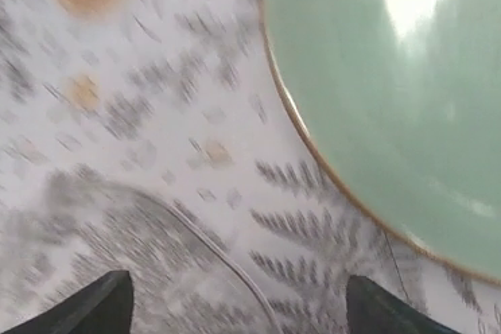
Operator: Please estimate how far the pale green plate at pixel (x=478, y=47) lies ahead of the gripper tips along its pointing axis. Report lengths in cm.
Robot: 7.3
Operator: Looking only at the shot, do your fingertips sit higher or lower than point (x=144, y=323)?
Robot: higher
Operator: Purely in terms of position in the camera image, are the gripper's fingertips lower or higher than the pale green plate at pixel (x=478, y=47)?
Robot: lower
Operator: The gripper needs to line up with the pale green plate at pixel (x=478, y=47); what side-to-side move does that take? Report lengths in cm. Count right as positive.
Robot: 7.9
